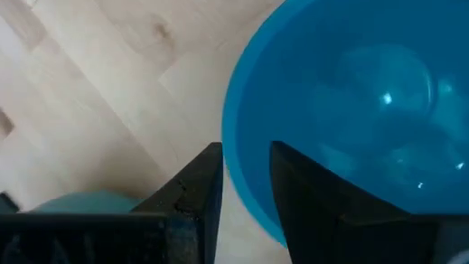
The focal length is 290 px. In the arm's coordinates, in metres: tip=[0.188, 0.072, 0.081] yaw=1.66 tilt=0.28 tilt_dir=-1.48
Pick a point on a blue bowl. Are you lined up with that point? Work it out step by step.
Blue bowl: at (366, 83)
Where the gripper would land: (262, 106)
Offset right in the picture ≈ 0.055 m
Offset up in the picture ≈ 0.007 m
Picture right, in the arm's axes = (cos(yaw), sin(yaw)) = (cos(1.66), sin(1.66)) = (-0.089, 0.996)
Picture up, in the arm's axes = (-sin(yaw), cos(yaw)) = (-0.996, -0.089)
Move = offset right × picture right + offset up × picture up = 0.055 × (-0.089, 0.996) + 0.007 × (-0.996, -0.089) = (-0.012, 0.054) m
Target = tip + move = (0.188, 0.072) + (-0.012, 0.054) = (0.176, 0.126) m
Distance to move = √((-0.012)² + 0.054²) = 0.055 m
Lined up (within 0.02 m)? 0.055 ≥ 0.02, so no
